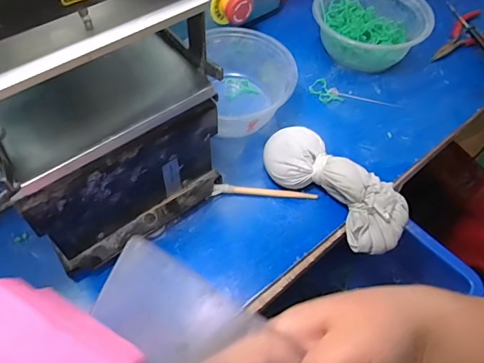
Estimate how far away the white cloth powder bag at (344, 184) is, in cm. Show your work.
Opposite edges: (273, 133), (398, 243)
True span: about 15.3 cm
Apparent span = sqrt((398 - 273)^2 + (243 - 133)^2) = 167 px
Focal length: about 410 px
Depth = focal length * true span / apparent span = 410 * 15.3 / 167 = 37.6 cm
